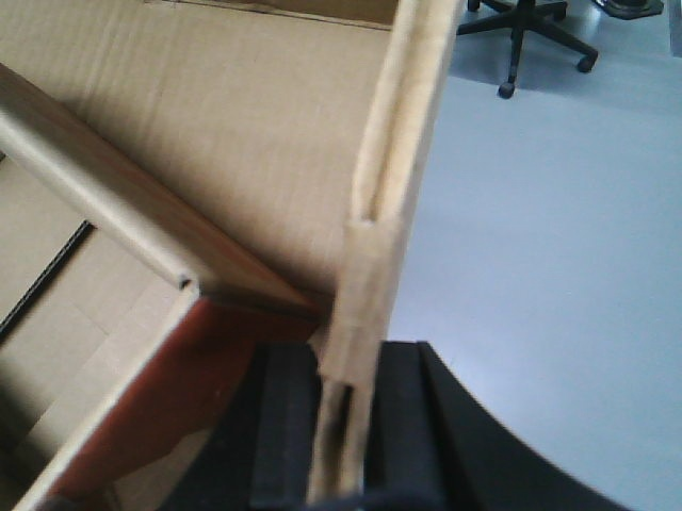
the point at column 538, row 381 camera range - 105 cm
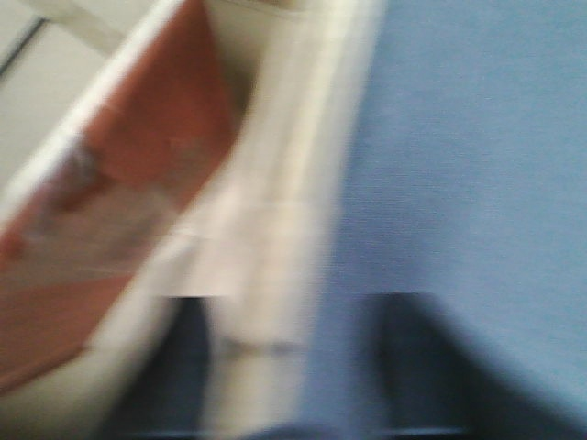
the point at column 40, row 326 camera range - 17 cm
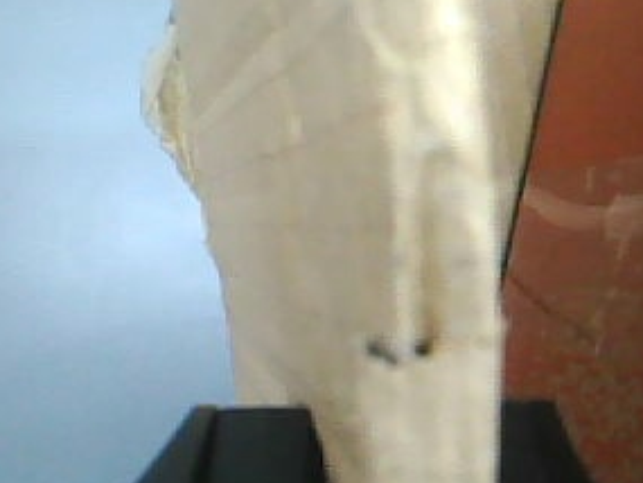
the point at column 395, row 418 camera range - 9 cm
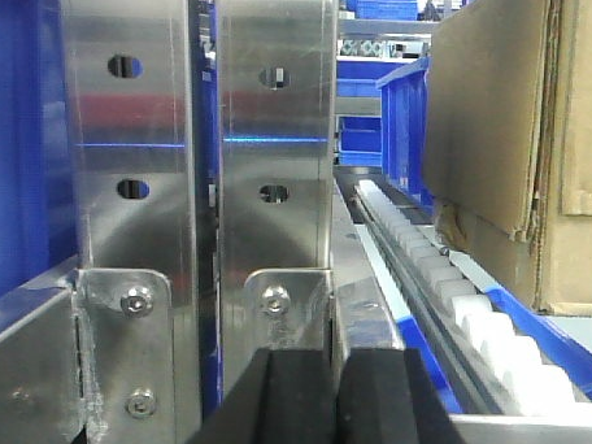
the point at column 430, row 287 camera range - 50 cm
